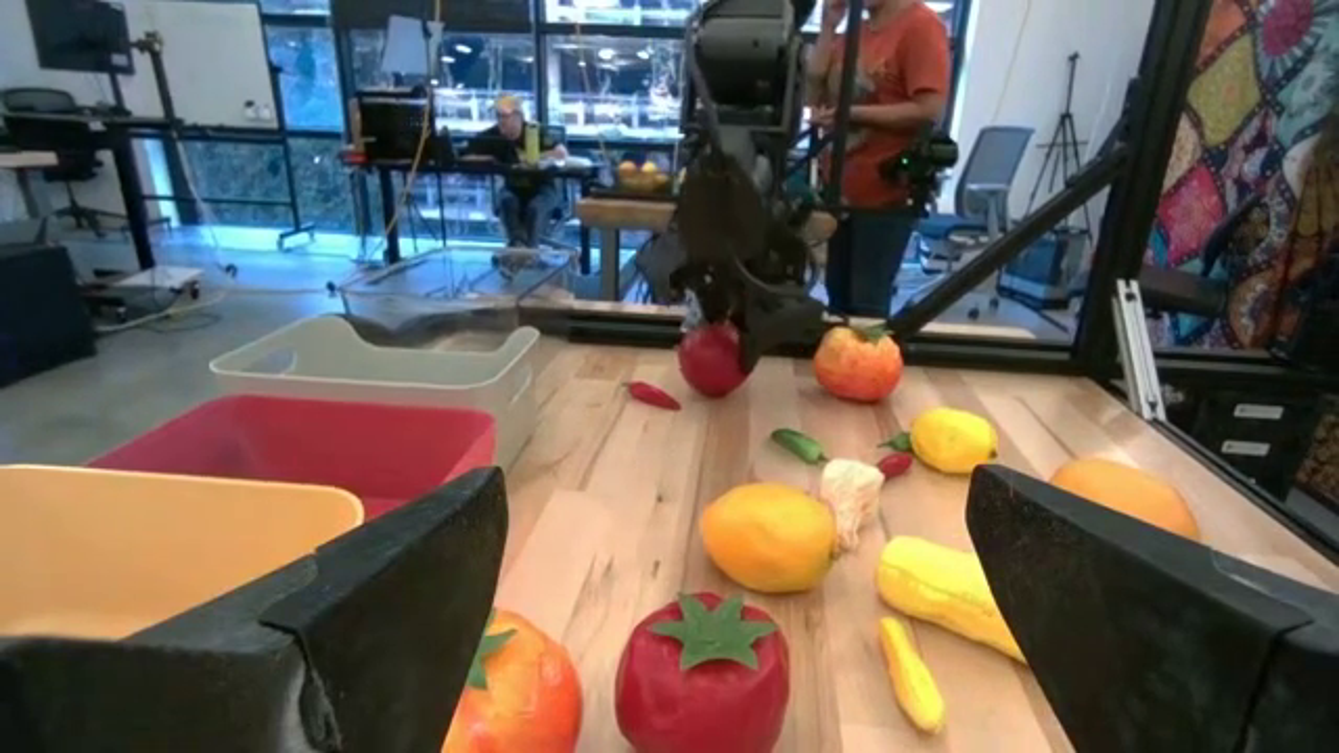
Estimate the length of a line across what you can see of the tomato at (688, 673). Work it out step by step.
Physical size ≈ 6.2 cm
Opposite edges: (618, 673), (787, 673)
Size in pixels = 787 - 618 = 169 px
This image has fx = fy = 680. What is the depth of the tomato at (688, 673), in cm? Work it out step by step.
Depth = focal length * physical size / size in pixels = 680 * 6.2 / 169 = 24.9 cm
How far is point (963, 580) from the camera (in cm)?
33.5
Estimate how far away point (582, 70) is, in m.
3.763
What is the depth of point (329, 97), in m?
4.109
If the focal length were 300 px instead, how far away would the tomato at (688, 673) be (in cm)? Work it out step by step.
Depth = focal length * physical size / size in pixels = 300 * 6.2 / 169 = 11.0 cm
